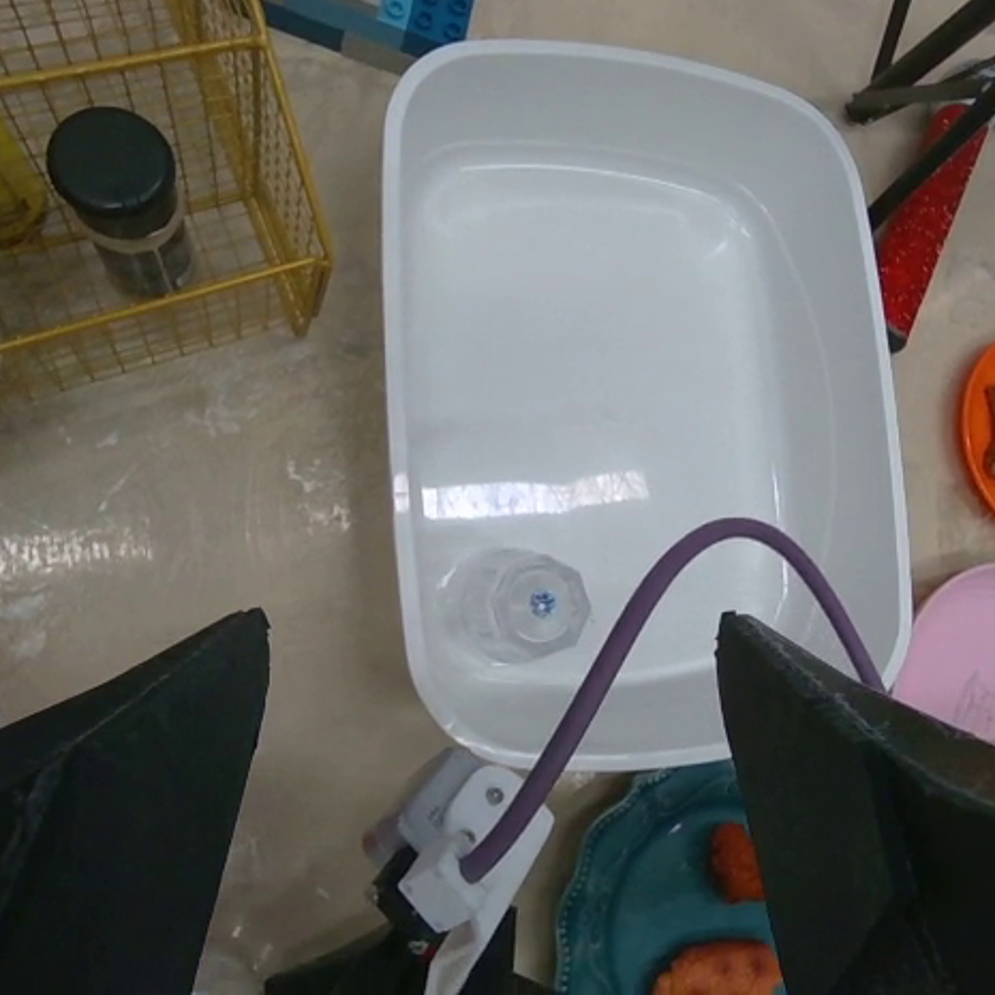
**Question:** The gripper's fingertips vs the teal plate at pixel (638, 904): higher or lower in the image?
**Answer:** higher

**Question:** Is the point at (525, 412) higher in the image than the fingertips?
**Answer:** yes

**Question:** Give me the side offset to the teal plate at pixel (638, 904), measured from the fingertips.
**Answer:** 0.064 meters to the right

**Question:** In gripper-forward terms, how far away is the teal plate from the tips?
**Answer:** 0.050 meters

